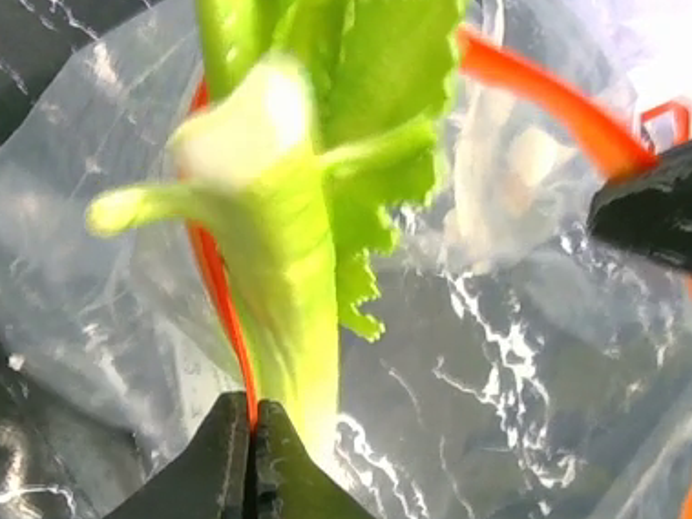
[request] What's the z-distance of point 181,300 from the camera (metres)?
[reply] 0.348 metres
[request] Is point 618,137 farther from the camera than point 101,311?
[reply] no
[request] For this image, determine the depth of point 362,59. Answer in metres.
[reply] 0.116 metres
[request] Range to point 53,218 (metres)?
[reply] 0.324 metres
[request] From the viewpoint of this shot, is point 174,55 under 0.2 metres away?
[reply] no
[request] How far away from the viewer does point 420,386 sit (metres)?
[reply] 0.420 metres
